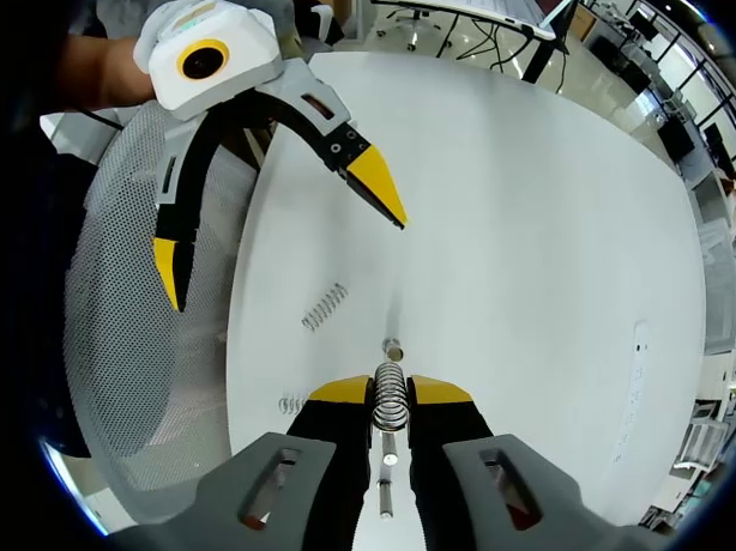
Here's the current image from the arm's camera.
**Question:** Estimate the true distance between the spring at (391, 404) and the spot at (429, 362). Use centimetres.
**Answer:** Just about 14.6cm.

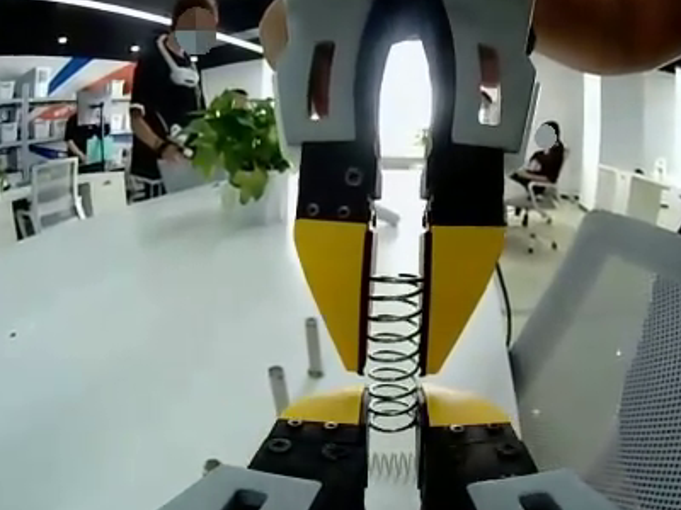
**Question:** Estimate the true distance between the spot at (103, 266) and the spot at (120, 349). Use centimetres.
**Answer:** Just about 34.6cm.

